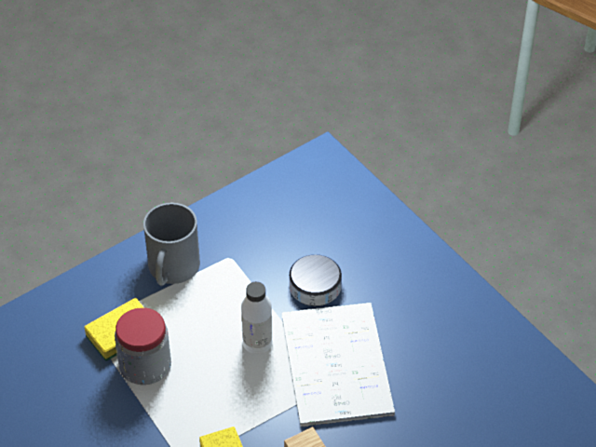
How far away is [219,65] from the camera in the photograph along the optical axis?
3774 mm

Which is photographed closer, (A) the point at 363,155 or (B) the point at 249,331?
(B) the point at 249,331

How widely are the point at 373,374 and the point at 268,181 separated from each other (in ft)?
1.47

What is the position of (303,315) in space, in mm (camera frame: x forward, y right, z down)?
(2319, 8, 146)

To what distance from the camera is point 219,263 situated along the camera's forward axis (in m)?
2.40

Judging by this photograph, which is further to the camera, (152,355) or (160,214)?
(160,214)

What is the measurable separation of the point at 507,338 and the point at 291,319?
34.4cm

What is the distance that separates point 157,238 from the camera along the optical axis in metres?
2.40

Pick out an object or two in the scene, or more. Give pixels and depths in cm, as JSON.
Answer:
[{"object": "jar", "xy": [142, 345], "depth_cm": 216.7}, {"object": "bottle", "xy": [256, 319], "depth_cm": 221.4}]

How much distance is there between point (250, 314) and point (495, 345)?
15.61 inches

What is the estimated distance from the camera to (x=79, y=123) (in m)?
3.64

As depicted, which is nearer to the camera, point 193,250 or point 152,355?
point 152,355

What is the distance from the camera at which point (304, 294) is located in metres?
2.32

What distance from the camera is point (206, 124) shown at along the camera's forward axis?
11.922 ft

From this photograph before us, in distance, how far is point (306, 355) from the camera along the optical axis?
2268 millimetres

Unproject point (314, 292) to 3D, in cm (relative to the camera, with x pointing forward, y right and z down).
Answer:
(231.8, 2.6, 11.0)

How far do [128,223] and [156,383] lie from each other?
3.977ft

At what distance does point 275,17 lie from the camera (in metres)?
3.90
